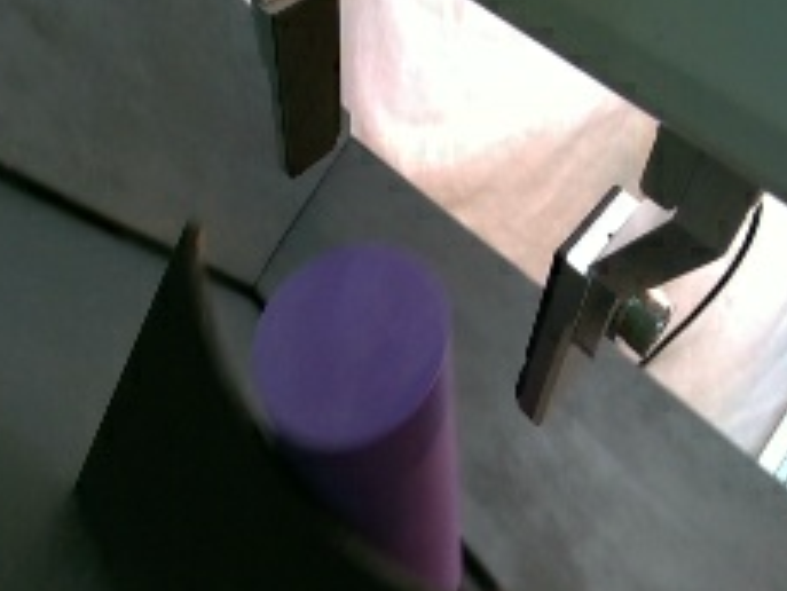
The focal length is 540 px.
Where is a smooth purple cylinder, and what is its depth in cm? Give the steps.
Location: (352, 355)
Edges: (269, 428), (451, 418)
Apparent span = √((451 - 269)² + (428 - 418)²) = 182 px
Actual span ≈ 4.5 cm
Distance = focal length · actual span / apparent span = 540 · 4.5 / 182 = 13.4 cm
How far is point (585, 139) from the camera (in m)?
0.554
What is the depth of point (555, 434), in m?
0.383
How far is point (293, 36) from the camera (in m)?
0.141
